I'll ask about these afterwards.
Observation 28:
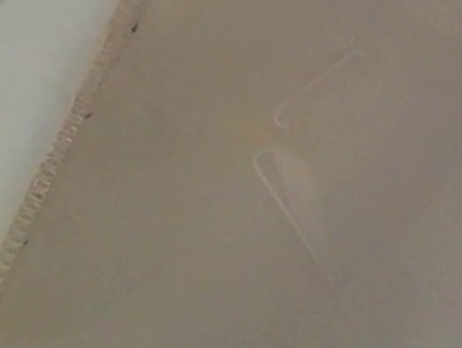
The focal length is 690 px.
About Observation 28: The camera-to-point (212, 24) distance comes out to 122 mm.
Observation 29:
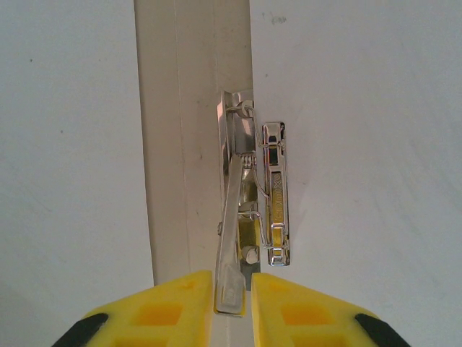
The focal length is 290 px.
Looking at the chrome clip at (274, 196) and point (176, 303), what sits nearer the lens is point (176, 303).
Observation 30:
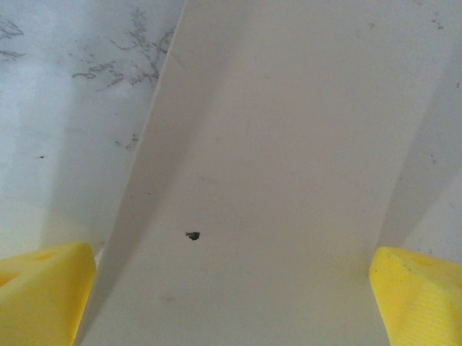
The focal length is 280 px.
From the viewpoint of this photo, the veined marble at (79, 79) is 86 mm away.
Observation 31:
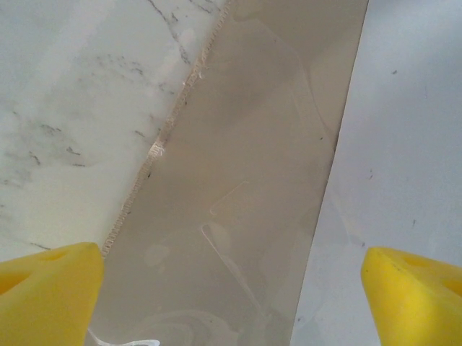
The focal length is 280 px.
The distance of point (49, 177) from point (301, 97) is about 111 mm.
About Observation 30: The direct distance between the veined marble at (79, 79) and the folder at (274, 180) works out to 70 mm.
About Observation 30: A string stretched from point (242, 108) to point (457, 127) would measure 101 mm.
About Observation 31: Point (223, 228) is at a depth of 131 mm.
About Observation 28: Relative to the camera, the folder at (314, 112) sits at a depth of 133 mm.
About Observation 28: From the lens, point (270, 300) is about 141 mm away.
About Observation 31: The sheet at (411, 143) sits 170 mm from the camera.
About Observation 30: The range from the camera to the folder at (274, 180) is 99 mm.
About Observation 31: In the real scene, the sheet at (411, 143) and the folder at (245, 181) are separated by 112 mm, point to point.
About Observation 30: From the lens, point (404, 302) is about 78 mm away.
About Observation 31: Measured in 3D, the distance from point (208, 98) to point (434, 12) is 144 mm.
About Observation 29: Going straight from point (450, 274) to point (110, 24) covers 208 mm.
